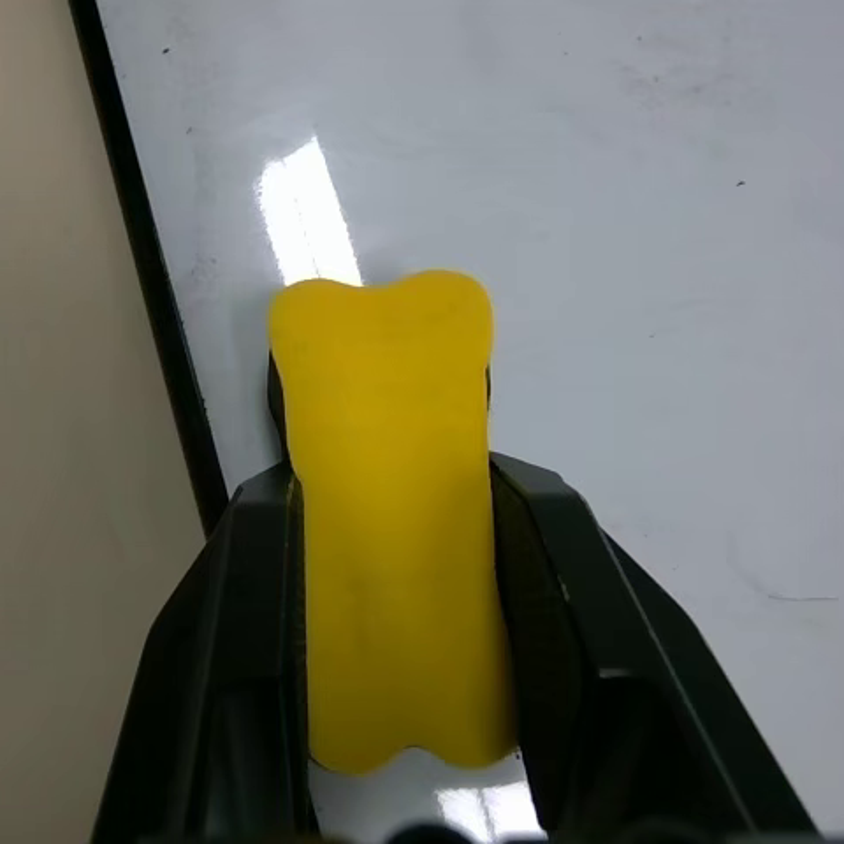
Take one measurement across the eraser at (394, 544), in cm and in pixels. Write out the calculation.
True size ≈ 5.9 cm
Opposite edges: (379, 285), (406, 748)
Size in pixels = √((406 − 379)² + (748 − 285)²) = 464 px
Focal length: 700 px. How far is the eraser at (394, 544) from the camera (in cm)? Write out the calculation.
Distance = focal length × true size ÷ size in pixels = 700 × 5.9 ÷ 464 = 8.9 cm
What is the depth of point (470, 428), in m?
0.092
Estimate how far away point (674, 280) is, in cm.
12.0
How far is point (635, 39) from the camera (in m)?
0.124
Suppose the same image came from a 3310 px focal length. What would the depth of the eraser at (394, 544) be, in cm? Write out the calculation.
Distance = focal length × true size ÷ size in pixels = 3310 × 5.9 ÷ 464 = 42.1 cm
